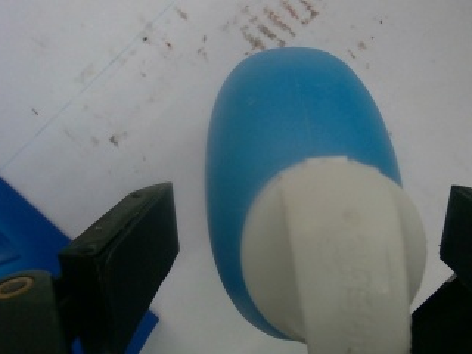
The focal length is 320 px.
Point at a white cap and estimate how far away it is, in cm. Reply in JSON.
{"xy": [334, 244], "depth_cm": 4.8}
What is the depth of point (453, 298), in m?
0.379
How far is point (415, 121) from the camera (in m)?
0.246
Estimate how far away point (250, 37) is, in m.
0.232
